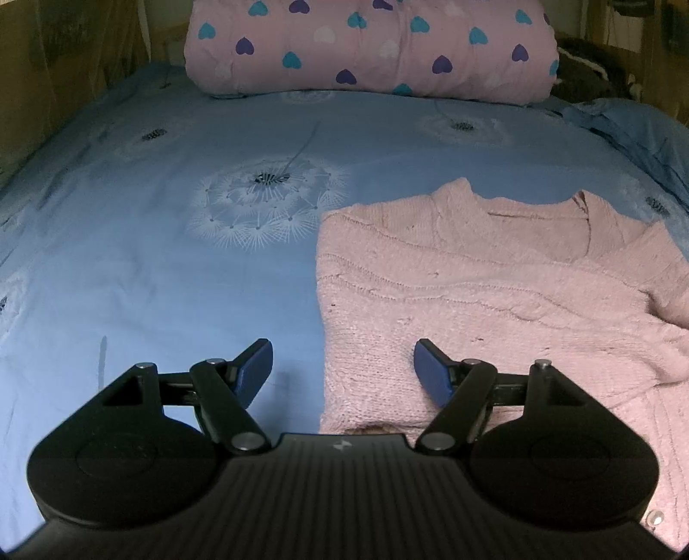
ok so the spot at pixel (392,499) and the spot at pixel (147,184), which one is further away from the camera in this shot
The spot at pixel (147,184).

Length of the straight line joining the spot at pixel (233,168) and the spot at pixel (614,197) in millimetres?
543 mm.

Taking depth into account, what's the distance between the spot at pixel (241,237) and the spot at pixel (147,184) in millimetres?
222 mm.

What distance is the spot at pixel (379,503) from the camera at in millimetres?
44 mm.

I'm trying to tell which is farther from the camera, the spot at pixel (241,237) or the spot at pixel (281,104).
The spot at pixel (281,104).

